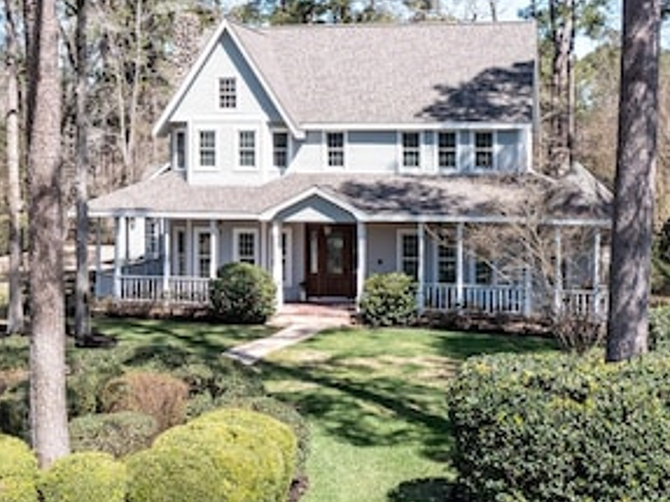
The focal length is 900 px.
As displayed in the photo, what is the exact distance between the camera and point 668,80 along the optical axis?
4189cm

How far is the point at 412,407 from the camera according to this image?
14.5 meters

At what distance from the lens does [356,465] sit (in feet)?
37.5

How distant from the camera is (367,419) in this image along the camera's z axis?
13.8 m

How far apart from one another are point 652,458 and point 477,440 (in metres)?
1.53

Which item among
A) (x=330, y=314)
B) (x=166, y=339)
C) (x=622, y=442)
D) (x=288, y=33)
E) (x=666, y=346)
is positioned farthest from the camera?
(x=288, y=33)

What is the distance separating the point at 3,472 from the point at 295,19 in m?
35.1

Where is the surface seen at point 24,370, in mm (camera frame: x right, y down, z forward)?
(-4522, 1727, 12935)

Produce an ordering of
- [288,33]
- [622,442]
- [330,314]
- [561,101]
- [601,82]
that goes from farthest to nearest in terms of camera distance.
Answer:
1. [601,82]
2. [561,101]
3. [288,33]
4. [330,314]
5. [622,442]

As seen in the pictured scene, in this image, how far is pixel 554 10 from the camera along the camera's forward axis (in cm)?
3809

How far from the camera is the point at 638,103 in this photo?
389 inches

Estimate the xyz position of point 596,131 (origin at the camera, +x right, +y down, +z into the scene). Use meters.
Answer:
(11.31, -5.24, 39.93)

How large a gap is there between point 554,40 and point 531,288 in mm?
19290

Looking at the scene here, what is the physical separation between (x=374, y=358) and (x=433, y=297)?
6405 millimetres

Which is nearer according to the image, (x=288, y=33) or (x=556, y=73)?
(x=288, y=33)

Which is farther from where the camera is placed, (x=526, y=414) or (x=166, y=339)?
(x=166, y=339)

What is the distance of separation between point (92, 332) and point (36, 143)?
42.7 feet

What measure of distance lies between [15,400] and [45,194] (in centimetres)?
330

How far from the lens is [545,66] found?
42223 millimetres

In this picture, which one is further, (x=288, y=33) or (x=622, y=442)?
(x=288, y=33)

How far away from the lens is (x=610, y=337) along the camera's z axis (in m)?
10.1

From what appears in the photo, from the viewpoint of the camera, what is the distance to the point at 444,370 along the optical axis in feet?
58.1

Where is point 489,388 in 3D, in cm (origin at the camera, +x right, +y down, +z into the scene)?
(142, 127, 869)
